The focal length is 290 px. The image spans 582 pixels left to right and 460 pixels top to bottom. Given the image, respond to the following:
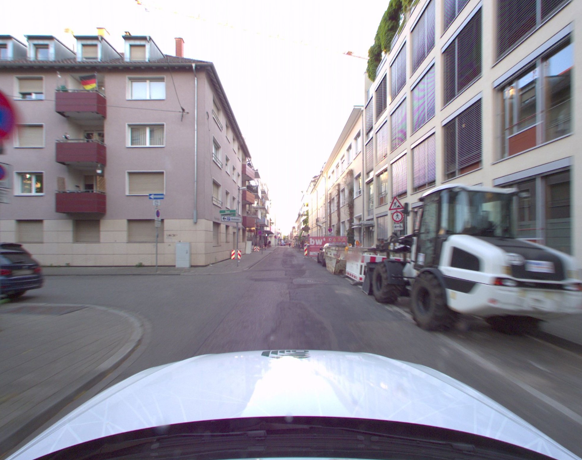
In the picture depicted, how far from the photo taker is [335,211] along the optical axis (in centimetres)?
4100

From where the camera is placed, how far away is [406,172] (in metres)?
17.0

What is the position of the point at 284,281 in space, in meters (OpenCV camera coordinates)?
(-0.25, 1.87, 10.56)

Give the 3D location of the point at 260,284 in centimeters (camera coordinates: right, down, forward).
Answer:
(-104, 186, 993)

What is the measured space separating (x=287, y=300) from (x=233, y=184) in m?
19.9

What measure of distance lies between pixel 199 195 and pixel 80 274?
284 inches

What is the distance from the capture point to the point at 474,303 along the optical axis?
164 inches

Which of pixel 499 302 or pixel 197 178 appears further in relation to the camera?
pixel 197 178

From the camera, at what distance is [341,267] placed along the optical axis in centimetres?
1300

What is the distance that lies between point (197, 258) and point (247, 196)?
50.7 ft

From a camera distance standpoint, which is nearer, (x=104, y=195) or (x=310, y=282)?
(x=310, y=282)

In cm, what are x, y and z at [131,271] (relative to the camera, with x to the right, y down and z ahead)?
(-834, 214, 1484)

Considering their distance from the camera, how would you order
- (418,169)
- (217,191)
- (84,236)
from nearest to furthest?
(418,169) < (84,236) < (217,191)

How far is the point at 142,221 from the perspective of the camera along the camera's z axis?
1683 cm

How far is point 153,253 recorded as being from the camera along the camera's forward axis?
54.3 feet

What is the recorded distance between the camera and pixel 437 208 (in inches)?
208

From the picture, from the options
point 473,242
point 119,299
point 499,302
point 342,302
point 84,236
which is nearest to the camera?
point 499,302

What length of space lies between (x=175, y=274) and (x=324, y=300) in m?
9.39

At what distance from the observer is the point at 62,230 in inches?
646

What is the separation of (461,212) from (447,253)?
2.38 feet

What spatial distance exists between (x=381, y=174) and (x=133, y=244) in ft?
56.9

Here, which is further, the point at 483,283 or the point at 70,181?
the point at 70,181

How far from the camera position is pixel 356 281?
10.1 m
